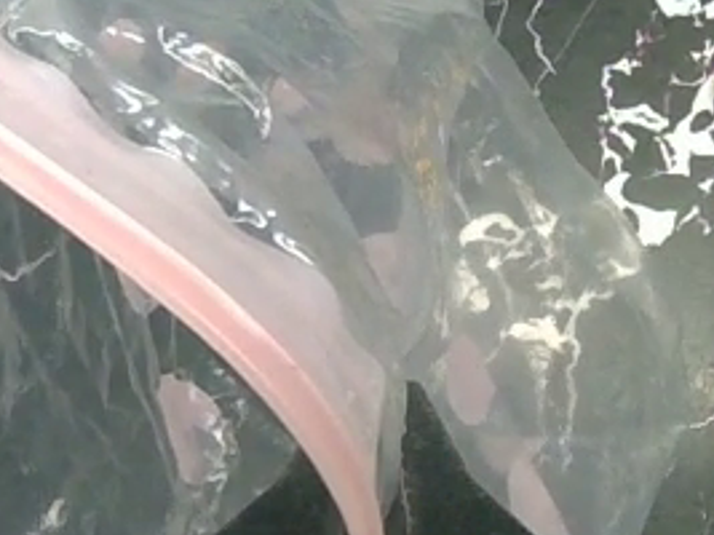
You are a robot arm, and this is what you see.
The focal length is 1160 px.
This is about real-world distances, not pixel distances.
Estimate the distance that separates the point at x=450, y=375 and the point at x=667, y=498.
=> About 3.3in apart.
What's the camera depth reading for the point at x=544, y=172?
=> Roughly 15.9in from the viewpoint.
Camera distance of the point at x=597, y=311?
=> I'd estimate 15.5in.
